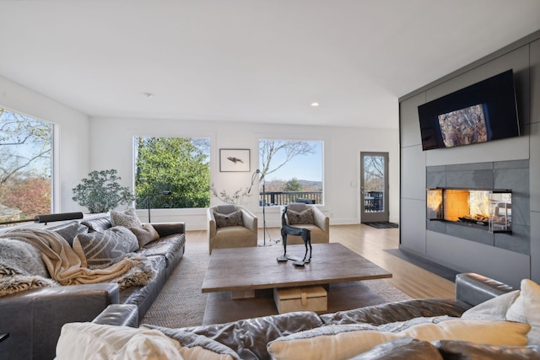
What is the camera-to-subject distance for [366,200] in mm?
6184

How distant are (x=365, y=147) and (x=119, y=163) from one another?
6.08 m

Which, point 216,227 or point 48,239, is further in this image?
point 216,227

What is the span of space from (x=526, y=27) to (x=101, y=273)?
430 cm

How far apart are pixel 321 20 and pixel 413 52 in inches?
49.8

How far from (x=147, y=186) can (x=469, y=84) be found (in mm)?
6023

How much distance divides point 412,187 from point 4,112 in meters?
6.07

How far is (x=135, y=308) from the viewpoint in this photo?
1128mm

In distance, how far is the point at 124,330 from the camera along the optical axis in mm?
665

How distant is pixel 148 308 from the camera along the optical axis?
6.55 feet

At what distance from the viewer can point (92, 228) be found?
2.45 m

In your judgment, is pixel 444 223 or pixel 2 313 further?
pixel 444 223

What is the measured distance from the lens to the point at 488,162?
8.73ft

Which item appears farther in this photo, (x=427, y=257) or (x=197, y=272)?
(x=427, y=257)

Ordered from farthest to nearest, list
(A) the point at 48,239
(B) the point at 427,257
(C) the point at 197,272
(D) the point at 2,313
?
1. (B) the point at 427,257
2. (C) the point at 197,272
3. (A) the point at 48,239
4. (D) the point at 2,313

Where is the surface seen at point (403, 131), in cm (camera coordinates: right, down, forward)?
(228, -83, 387)

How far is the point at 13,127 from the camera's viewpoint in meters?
3.21

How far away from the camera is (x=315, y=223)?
3971 mm

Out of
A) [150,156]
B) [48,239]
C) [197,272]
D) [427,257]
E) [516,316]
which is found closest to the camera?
[516,316]

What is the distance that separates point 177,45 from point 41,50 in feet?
4.79

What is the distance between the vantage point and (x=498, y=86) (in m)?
2.46

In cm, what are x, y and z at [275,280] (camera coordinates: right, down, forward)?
(4, 78, 177)

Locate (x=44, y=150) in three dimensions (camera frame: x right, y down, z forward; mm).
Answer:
(-3727, -488, 3754)
